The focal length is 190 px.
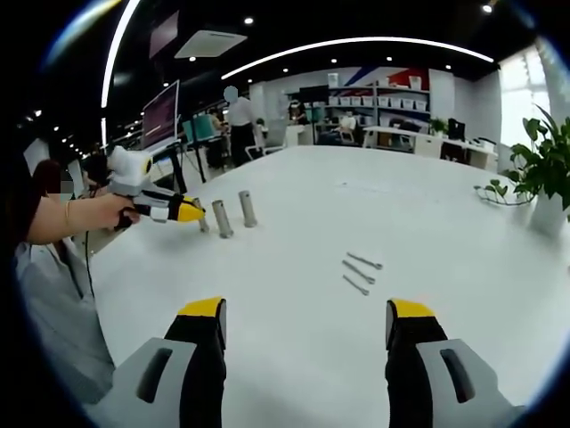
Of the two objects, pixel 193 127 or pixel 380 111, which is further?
pixel 380 111

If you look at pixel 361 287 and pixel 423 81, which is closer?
pixel 361 287

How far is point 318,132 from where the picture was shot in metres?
4.193

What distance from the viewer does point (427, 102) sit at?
342.0 cm

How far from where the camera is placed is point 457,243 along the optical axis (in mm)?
228

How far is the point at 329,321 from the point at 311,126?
4267 mm

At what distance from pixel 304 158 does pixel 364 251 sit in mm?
619

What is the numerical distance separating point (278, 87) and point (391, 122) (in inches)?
144.43

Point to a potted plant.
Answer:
(543, 160)

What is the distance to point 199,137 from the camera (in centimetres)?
158.7

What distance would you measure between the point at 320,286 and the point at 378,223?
6.67 inches

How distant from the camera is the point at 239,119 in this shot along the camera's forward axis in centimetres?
226.0

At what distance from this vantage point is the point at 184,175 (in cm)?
178.7

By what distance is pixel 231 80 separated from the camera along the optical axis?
14.970 ft

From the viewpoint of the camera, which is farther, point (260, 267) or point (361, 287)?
point (260, 267)

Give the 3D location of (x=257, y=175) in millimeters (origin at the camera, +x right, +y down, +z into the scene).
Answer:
(-134, -144, 623)

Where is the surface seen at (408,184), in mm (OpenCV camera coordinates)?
(314, -94, 460)

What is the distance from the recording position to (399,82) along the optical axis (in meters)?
3.692
